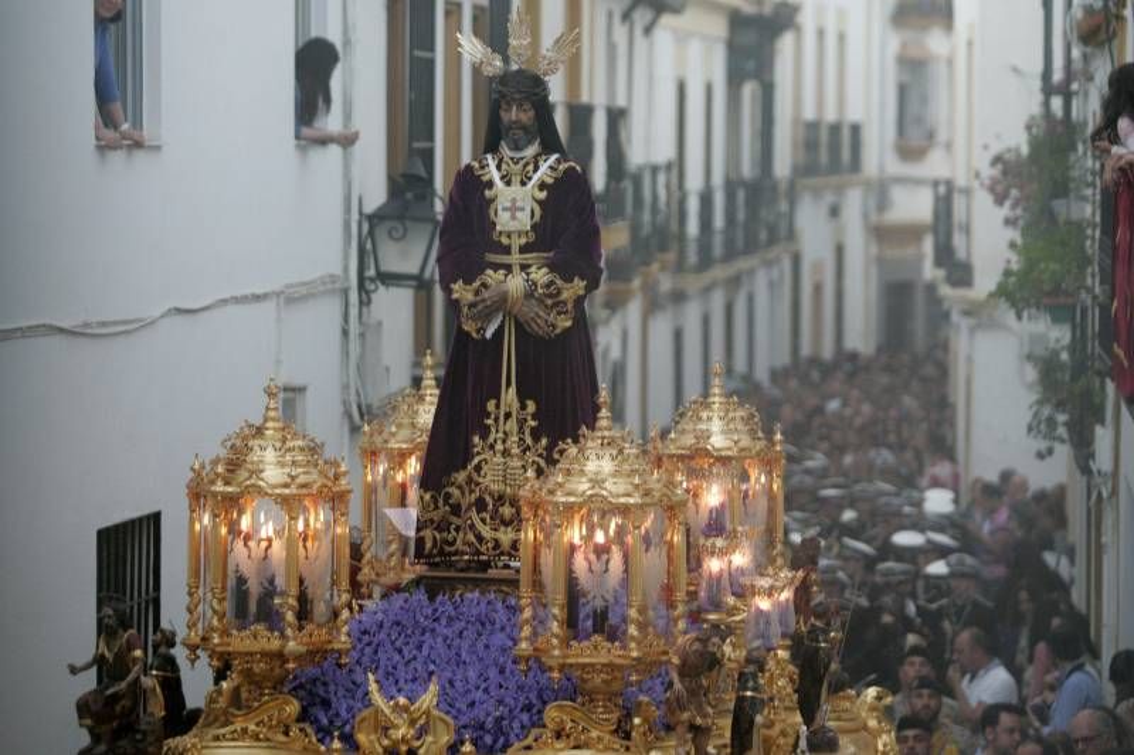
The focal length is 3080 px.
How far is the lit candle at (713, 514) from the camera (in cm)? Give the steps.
Edges: (717, 485), (709, 537)
True span ~ 24.7 cm
Apparent span = sqrt((717 - 709)**2 + (537 - 485)**2) = 53 px
Depth = focal length * true span / apparent span = 3080 * 24.7 / 53 = 1435.4 cm
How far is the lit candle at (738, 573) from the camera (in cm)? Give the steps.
Edges: (741, 550), (738, 597)
True span ~ 20.4 cm
Apparent span = sqrt((741 - 738)**2 + (597 - 550)**2) = 47 px
Depth = focal length * true span / apparent span = 3080 * 20.4 / 47 = 1336.9 cm
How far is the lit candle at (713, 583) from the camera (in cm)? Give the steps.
Edges: (714, 556), (714, 610)
True span ~ 23.5 cm
Apparent span = 610 - 556 = 54 px
Depth = focal length * true span / apparent span = 3080 * 23.5 / 54 = 1340.4 cm
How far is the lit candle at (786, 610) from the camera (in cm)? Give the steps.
Edges: (785, 590), (788, 636)
True span ~ 19.7 cm
Apparent span = sqrt((788 - 785)**2 + (636 - 590)**2) = 46 px
Depth = focal length * true span / apparent span = 3080 * 19.7 / 46 = 1319.0 cm
